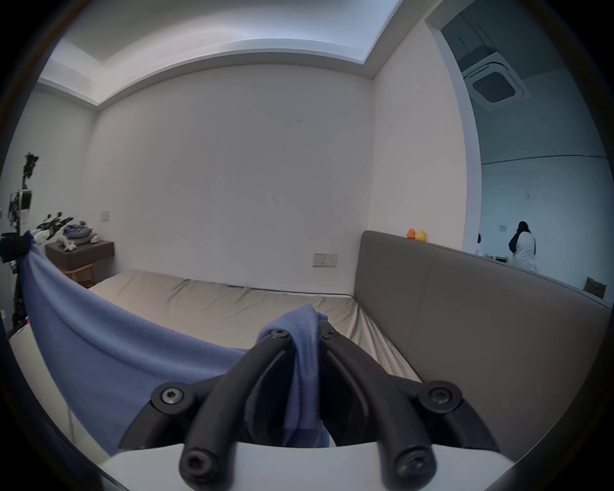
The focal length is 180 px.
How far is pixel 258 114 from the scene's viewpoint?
1086mm

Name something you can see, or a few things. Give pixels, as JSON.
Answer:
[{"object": "grey headboard", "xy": [465, 318]}, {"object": "person", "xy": [523, 246]}]

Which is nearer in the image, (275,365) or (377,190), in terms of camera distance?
(275,365)

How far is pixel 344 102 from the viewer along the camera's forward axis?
1.124m

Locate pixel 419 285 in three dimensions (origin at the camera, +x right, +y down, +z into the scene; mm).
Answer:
(431, 152, 599)

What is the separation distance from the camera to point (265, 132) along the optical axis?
111.5 centimetres

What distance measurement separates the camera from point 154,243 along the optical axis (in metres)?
1.127

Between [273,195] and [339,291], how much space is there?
0.841 metres

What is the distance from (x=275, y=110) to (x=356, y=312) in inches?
61.26

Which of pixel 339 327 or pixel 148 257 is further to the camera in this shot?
pixel 148 257

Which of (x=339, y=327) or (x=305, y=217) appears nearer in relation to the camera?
(x=339, y=327)

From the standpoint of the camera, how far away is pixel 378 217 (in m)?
1.138

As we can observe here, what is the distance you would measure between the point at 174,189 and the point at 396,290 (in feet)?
5.203

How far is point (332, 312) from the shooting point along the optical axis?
3.651 feet

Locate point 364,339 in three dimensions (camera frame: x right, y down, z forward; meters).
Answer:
(0.296, 0.481, 0.829)

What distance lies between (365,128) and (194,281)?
1.768m

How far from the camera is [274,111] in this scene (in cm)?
109.4

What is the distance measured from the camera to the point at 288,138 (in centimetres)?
113.8
